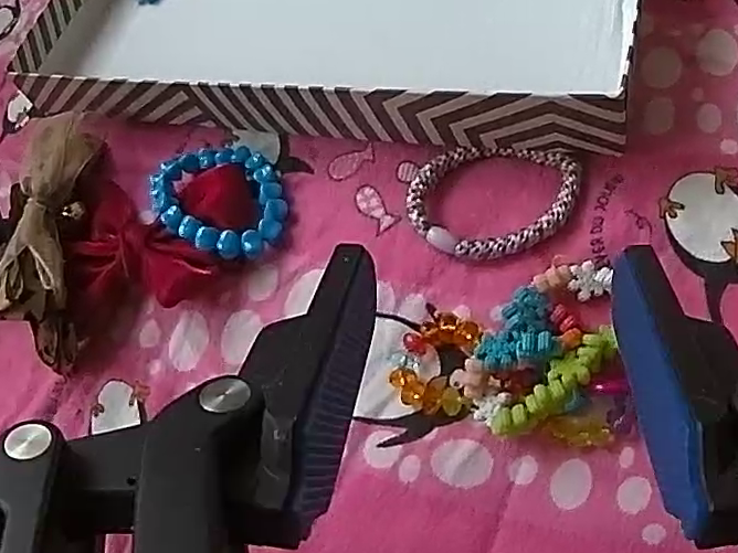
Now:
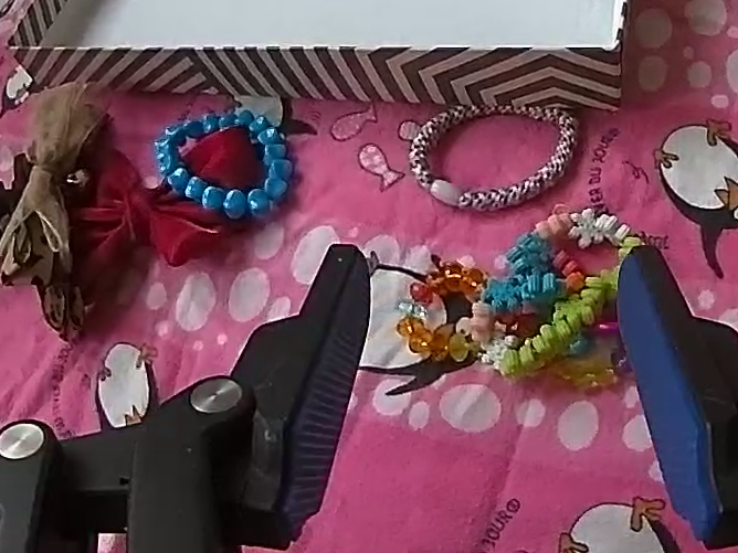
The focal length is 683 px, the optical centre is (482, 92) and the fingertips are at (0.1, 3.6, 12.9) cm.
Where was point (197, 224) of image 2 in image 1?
[190, 264]
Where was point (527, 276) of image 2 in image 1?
[522, 334]
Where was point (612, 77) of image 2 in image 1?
[616, 124]
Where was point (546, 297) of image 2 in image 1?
[541, 355]
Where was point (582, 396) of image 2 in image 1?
[576, 454]
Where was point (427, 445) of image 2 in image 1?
[417, 500]
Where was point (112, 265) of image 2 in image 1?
[105, 301]
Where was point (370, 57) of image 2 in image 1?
[366, 99]
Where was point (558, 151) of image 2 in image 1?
[559, 198]
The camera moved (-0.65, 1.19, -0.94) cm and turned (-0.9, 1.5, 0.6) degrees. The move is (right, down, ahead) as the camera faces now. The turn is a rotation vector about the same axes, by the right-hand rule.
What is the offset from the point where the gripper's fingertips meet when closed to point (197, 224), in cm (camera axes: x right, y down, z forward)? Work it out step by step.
Match in image 1: (190, 264)
Lens distortion: too large to triangulate
Depth: about 24.7 cm
Right of the camera: about -11.2 cm
Down from the camera: about 5.2 cm
From the fingertips = (right, down, depth) - fingertips = (-11.2, 5.2, 24.7) - (0.1, 3.6, 12.9) = (-11.3, 1.6, 11.8) cm
Between the fingers? no
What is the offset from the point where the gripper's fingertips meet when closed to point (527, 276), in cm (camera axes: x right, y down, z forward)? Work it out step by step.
Match in image 1: (522, 334)
Lens distortion: too large to triangulate
Depth: about 20.7 cm
Right of the camera = (x - centre x) * depth / focal length = (527 - 482) * 20.7 / 683 = 1.4 cm
Down from the camera = (y - centre y) * depth / focal length = (276 - 92) * 20.7 / 683 = 5.6 cm
From the fingertips = (right, down, depth) - fingertips = (1.4, 5.6, 20.7) - (0.1, 3.6, 12.9) = (1.3, 2.0, 7.8) cm
Between the fingers? no
